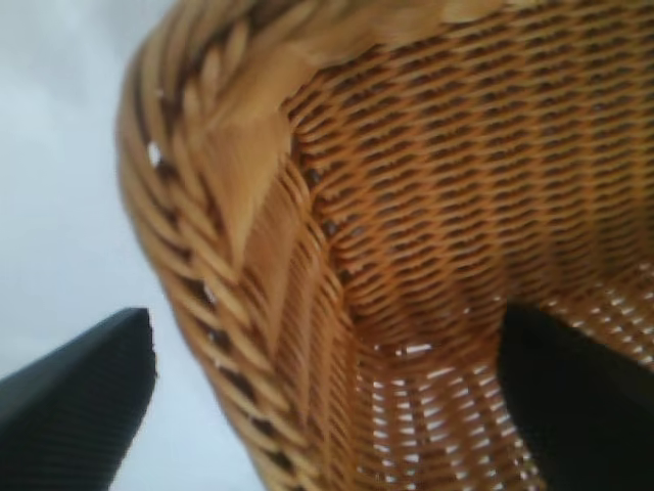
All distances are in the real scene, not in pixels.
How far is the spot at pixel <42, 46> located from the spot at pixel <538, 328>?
Roughly 0.16 m.
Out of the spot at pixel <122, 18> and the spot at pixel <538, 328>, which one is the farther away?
It would be the spot at pixel <122, 18>.
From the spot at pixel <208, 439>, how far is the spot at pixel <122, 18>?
I'd say 0.18 m.
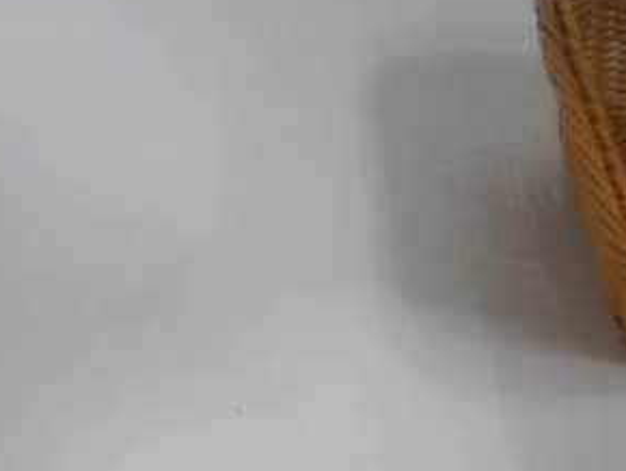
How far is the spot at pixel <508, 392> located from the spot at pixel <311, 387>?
Roughly 0.08 m.
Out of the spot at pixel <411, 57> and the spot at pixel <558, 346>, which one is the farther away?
It would be the spot at pixel <411, 57>.
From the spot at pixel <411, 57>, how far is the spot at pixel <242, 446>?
I'd say 0.25 m.
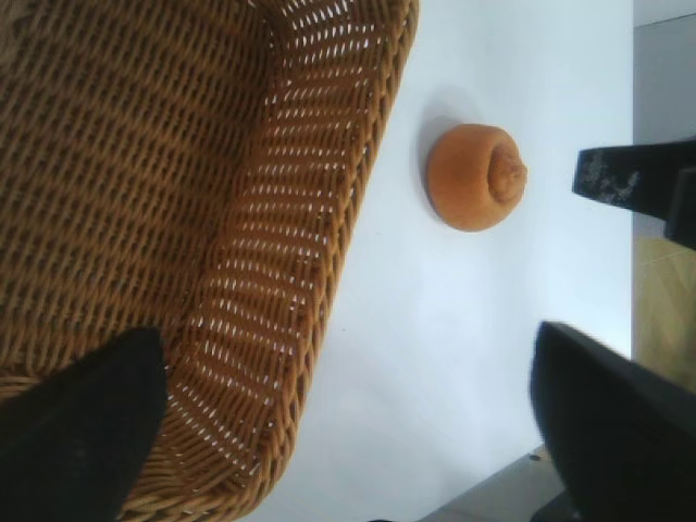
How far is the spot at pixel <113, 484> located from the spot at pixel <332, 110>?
Roughly 0.23 m.
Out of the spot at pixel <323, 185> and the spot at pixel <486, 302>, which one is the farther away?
It would be the spot at pixel <486, 302>.
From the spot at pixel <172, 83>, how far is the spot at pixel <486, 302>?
I'd say 0.33 m.
